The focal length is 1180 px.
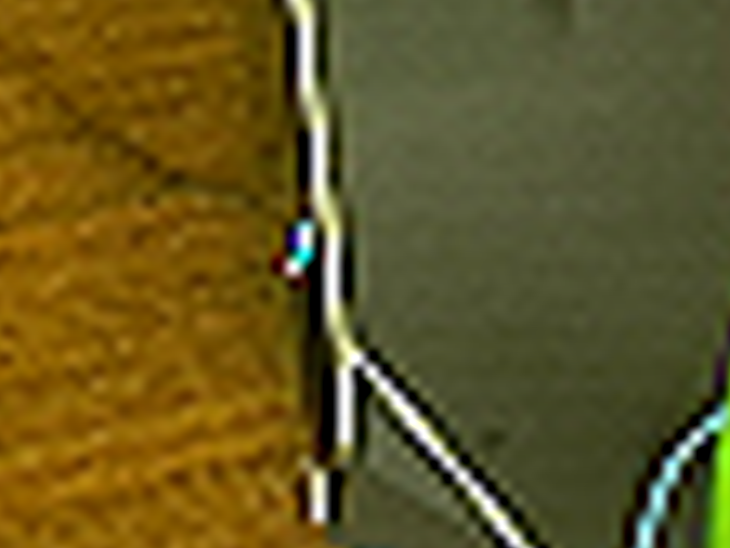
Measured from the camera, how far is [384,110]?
435mm

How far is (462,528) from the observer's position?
41.2 cm

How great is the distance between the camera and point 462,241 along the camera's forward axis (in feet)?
1.400

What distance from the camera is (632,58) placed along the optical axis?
438 mm

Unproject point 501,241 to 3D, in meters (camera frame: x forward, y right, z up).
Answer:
(0.427, 0.050, 0.012)

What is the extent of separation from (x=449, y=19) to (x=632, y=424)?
163 mm

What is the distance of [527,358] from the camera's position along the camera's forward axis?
16.49 inches

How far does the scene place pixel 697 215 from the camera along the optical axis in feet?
1.406

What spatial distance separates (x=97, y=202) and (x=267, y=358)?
136mm

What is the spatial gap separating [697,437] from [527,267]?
0.085 metres

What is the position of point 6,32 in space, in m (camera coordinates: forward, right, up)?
(0.731, -0.207, 0.144)

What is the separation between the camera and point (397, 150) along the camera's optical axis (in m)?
0.433

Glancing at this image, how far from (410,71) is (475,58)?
0.025 m

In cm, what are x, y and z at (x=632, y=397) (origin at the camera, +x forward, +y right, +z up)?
(41.6, 9.5, -4.4)

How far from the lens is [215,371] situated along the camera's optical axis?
736 mm

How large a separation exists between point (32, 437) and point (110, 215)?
134 mm

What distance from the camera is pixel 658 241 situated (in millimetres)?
426

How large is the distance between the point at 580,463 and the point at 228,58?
1.346ft
